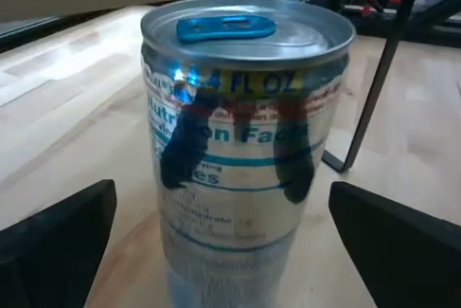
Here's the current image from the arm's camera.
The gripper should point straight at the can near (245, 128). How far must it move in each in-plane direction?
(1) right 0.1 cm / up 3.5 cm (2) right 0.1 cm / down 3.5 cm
1
